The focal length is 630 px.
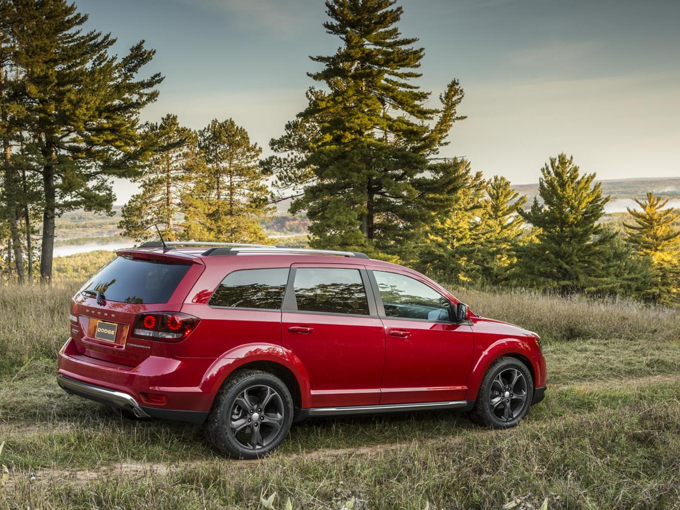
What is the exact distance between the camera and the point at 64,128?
29515 mm

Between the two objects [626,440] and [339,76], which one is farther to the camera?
[339,76]

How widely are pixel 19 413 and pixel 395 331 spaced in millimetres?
3966

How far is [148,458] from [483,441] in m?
2.77

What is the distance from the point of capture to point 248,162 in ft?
172

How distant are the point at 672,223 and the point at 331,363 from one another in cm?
8436

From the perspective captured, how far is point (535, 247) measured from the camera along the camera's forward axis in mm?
48253

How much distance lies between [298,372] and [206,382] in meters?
0.85

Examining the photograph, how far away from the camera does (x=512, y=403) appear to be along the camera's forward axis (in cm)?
703

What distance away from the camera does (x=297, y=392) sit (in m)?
5.52

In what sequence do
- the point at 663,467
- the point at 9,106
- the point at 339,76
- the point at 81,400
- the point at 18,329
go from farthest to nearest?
the point at 339,76
the point at 9,106
the point at 18,329
the point at 81,400
the point at 663,467

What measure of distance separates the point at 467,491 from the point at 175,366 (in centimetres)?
234

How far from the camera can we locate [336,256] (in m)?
6.07

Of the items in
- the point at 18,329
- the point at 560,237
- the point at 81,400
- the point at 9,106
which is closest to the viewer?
the point at 81,400

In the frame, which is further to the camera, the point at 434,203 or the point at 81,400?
the point at 434,203

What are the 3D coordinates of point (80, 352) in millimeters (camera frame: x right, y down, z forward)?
(-2341, 881, 5577)

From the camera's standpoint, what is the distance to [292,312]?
548cm

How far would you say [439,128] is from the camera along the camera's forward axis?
36.4m

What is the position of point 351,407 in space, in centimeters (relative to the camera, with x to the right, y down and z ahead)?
(11, 141, 579)

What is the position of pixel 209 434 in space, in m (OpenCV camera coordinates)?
(-1.06, 1.46, 5.06)

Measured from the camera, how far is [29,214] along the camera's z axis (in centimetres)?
3597

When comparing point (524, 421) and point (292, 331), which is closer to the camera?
point (292, 331)

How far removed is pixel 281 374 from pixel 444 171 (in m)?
31.5
